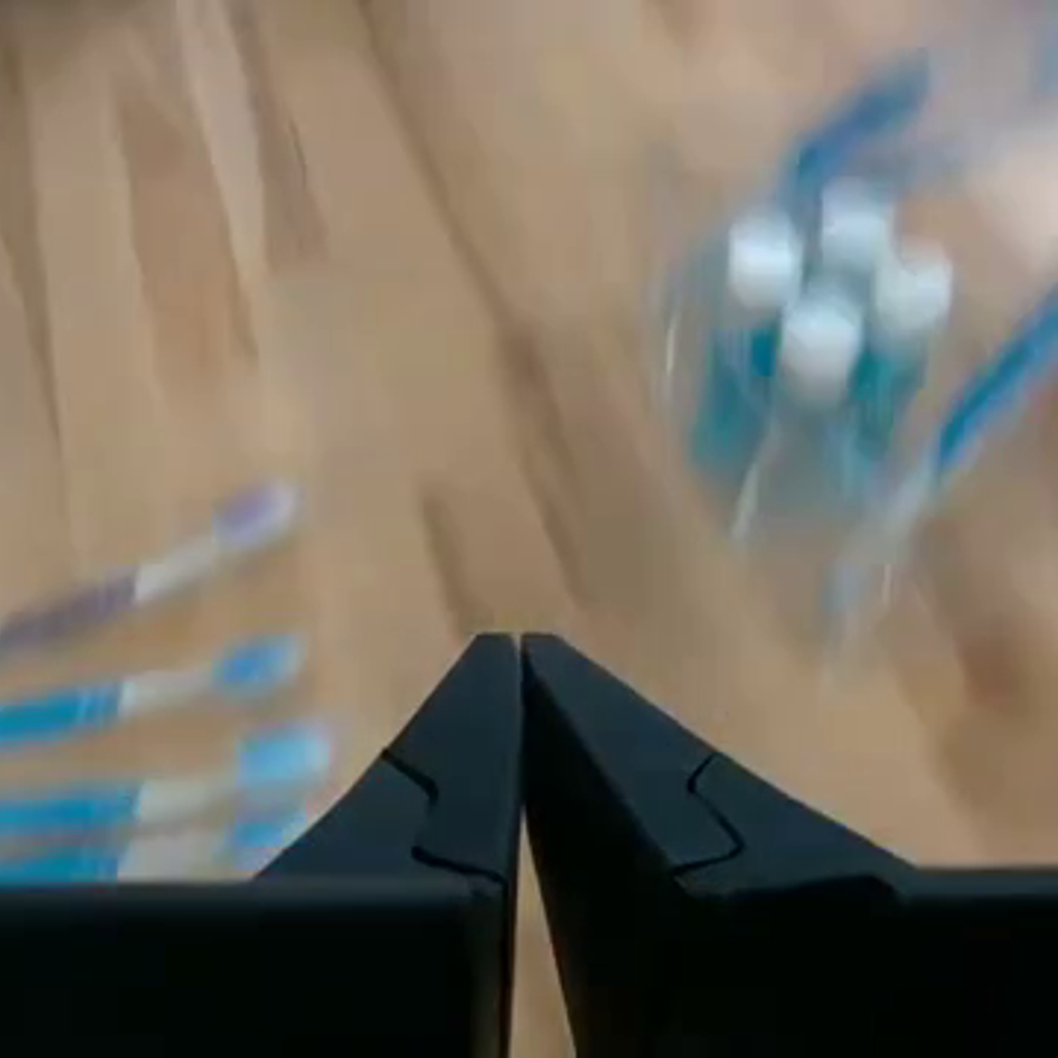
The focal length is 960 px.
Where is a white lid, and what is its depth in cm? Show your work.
Position in the image: (821, 333)
Opposite edges: (816, 400), (826, 295)
Span in the image = √((826 - 816)² + (400 - 295)²) = 105 px
Real span ≈ 3.0 cm
Distance from the camera = focal length × real span / span in the image = 960 × 3.0 / 105 = 27.4 cm
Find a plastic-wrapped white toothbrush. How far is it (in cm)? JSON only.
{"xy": [286, 753], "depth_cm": 32.3}
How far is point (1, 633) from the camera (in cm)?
34.8
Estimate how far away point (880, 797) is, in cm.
30.7
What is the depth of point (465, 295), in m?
0.41
